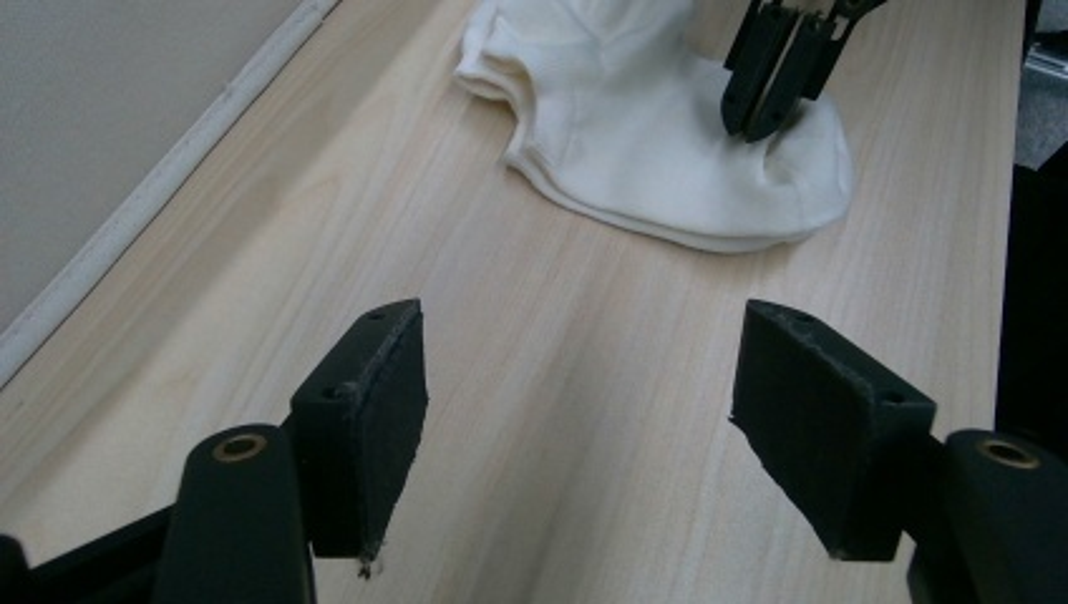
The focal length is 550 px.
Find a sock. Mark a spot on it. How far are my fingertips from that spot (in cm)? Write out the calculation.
Where the fingertips would meet: at (580, 338), depth ≈ 11.4 cm
Sock: at (630, 139), depth ≈ 21.1 cm
Forward = object depth − fingertip depth = 21.1 − 11.4 = 9.7 cm
Right of the fingertips ≈ 2.8 cm
Down from the fingertips ≈ -7.0 cm
Total distance = √(forward² + right² + down²) = √(9.7² + 2.8² + (-7.0)²) = 12.3 cm
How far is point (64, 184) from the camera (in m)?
0.159
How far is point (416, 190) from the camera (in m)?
0.197
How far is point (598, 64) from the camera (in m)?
0.223
